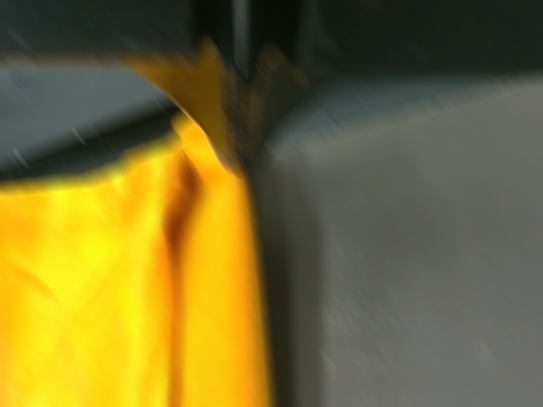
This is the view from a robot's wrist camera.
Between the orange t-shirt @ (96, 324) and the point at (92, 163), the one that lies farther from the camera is the point at (92, 163).
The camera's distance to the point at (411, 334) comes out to 13.3 cm.
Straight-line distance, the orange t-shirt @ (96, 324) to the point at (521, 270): 15.0 cm.
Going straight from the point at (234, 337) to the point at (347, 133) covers 8.0 cm.
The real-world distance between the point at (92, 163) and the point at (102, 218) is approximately 7.2 cm.
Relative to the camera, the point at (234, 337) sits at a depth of 14.2 cm.
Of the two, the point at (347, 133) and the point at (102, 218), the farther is the point at (102, 218).
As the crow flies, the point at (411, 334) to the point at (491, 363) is 2.1 cm.
